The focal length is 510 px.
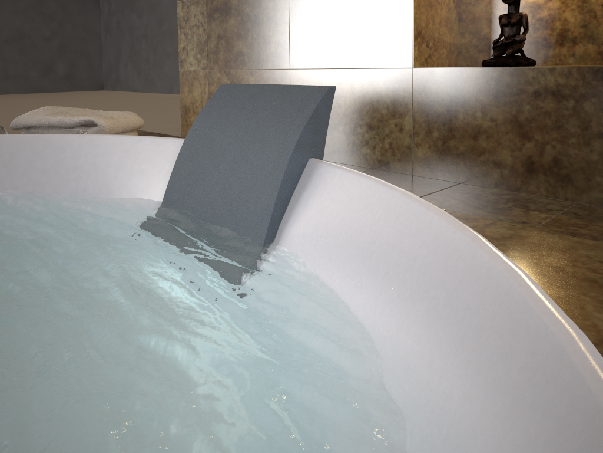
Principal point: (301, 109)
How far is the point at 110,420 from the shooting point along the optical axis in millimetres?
408

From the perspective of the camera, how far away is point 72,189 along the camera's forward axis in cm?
116

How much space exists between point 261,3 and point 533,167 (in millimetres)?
1281

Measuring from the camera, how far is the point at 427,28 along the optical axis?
1.71m

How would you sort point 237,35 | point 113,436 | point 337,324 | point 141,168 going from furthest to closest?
point 237,35 > point 141,168 > point 337,324 > point 113,436

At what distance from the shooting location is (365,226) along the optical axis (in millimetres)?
651

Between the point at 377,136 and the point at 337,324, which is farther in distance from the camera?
the point at 377,136

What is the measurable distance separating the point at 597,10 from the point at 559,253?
1142 mm

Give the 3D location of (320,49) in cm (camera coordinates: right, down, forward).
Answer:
(7, -23, 196)

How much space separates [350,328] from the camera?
1.75 ft

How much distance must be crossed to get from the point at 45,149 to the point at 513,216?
114 cm

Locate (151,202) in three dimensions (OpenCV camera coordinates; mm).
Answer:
(-313, 194, 1059)

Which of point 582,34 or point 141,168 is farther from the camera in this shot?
point 582,34

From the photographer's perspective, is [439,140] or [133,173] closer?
[133,173]

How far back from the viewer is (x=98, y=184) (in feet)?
3.78

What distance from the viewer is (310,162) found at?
33.9 inches

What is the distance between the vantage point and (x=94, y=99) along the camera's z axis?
247 inches

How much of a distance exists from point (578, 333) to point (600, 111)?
116cm

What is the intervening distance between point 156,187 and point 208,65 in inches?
57.7

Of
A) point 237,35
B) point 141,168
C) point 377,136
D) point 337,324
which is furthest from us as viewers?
point 237,35

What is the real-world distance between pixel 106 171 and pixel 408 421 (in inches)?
36.9

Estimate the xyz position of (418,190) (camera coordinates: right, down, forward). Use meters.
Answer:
(0.34, 0.24, 1.49)

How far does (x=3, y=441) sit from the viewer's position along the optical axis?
391 mm
